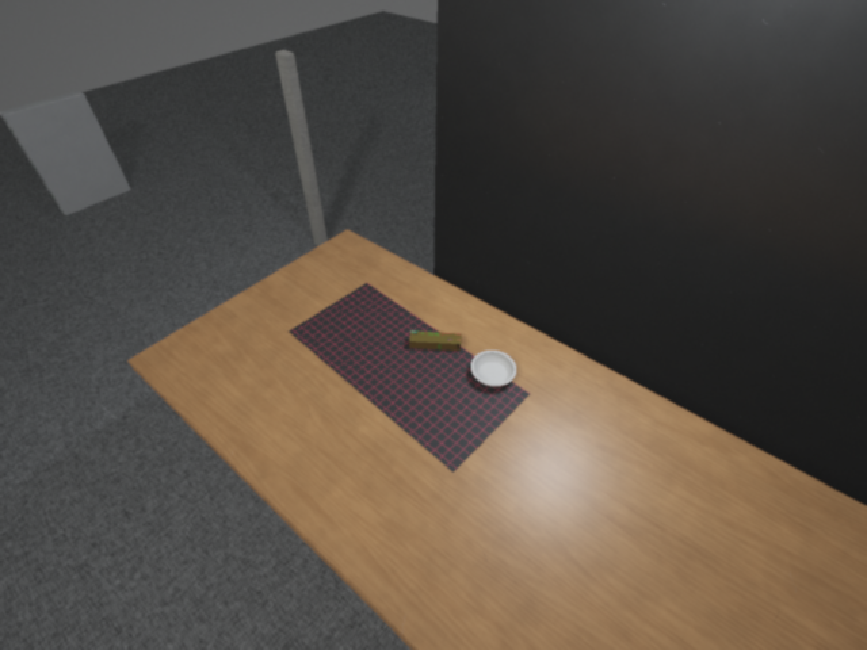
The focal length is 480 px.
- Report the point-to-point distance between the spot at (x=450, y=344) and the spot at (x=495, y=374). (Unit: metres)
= 0.099
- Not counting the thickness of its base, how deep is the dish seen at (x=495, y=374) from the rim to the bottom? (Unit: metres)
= 0.016
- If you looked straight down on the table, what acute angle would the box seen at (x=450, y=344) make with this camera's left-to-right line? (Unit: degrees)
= 4
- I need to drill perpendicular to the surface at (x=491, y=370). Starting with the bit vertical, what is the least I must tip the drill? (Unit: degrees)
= 1
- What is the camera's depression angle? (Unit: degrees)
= 46
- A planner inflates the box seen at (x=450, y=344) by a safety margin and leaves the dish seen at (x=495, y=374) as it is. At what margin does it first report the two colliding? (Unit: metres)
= 0.038
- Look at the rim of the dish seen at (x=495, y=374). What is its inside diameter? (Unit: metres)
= 0.071
